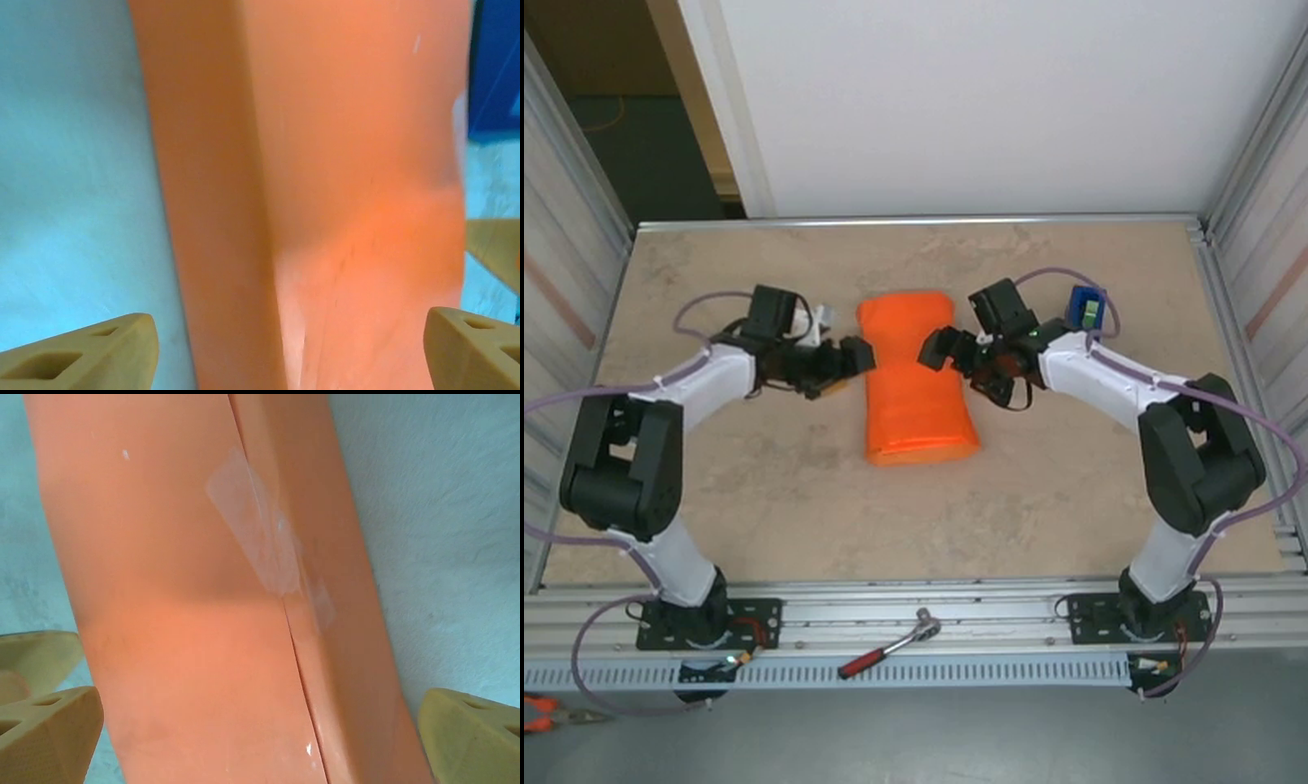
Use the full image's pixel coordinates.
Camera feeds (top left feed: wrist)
wrist-cam fingertip alignment to the paper at pixel (343,162): 1.9 cm to the right, 3.1 cm up
fingers to the paper at pixel (343,162) forward along the approach axis: 4.1 cm
